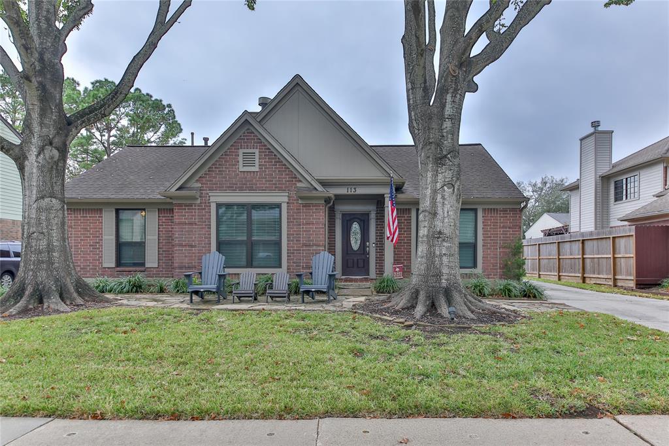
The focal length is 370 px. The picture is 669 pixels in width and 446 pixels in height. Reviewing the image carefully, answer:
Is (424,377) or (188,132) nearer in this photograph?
(424,377)

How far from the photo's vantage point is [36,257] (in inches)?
295

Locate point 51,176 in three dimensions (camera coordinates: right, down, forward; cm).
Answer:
(-594, -97, 778)

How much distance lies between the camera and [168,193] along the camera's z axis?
1006cm

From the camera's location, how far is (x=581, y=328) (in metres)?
6.04

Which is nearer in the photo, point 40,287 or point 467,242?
point 40,287

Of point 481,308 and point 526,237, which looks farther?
point 526,237

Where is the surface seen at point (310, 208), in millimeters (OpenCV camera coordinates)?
(-686, -394, 10398)

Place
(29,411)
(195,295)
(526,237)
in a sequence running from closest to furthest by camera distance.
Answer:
(29,411)
(195,295)
(526,237)

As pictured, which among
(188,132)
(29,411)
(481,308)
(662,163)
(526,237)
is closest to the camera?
(29,411)

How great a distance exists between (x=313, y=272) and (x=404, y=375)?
17.1 feet

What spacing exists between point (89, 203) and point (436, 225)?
412 inches

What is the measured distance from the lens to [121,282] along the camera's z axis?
33.6ft

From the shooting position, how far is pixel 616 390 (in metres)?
3.62

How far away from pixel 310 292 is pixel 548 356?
5670mm

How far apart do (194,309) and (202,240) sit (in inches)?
128

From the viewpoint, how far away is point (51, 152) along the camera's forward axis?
7812 mm

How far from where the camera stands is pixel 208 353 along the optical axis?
4.58m

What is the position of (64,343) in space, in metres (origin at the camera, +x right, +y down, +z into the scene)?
(-3.64, 1.62, 5.00)

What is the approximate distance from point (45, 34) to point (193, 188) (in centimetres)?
448

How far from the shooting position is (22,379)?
3.84 m

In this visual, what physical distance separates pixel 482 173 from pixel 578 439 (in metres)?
11.1

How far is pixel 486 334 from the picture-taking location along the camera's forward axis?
18.3 feet
